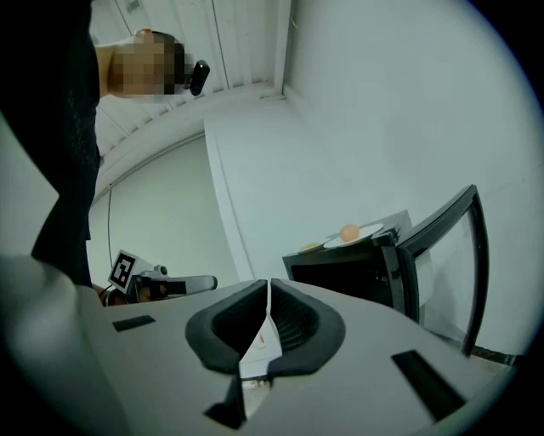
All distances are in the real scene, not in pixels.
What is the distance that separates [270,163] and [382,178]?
848 millimetres

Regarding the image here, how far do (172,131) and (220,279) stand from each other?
1.764m

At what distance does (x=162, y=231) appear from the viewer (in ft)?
3.408

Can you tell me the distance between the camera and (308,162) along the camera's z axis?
3.460ft

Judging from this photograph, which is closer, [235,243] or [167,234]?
[235,243]

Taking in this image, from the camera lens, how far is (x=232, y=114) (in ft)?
3.934

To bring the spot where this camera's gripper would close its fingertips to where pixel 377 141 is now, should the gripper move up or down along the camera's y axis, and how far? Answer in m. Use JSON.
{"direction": "up", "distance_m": 0.528}

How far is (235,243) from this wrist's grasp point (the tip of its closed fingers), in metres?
0.812

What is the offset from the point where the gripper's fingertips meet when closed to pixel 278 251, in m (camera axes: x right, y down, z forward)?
(0.047, 0.193, 0.774)

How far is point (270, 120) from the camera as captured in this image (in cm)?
117.8

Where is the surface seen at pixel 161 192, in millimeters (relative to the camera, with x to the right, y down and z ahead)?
(-1216, -257, 1132)

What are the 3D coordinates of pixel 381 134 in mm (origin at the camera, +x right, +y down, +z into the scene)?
(666, -505, 568)

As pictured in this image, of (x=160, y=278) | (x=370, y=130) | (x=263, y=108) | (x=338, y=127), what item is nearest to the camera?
(x=160, y=278)

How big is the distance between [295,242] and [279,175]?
0.538 metres

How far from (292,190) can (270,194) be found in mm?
177

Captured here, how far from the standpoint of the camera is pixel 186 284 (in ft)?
0.542

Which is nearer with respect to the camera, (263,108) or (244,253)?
(244,253)

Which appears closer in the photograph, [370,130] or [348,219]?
[370,130]

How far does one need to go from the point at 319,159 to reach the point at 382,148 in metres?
0.537

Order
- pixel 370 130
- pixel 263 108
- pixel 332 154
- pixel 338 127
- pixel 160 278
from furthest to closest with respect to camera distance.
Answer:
pixel 263 108 > pixel 332 154 > pixel 338 127 > pixel 370 130 > pixel 160 278

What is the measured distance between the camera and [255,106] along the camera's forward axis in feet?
4.079

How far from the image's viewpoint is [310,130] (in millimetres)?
1153

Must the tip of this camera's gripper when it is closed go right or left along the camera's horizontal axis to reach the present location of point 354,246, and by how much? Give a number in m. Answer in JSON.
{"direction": "right", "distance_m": 0.179}

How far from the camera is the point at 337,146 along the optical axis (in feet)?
3.121

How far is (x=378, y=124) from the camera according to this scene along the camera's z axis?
0.551 metres

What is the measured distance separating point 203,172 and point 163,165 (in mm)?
622

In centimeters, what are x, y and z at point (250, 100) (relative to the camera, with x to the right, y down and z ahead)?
(-28.0, -145.9, 127.7)
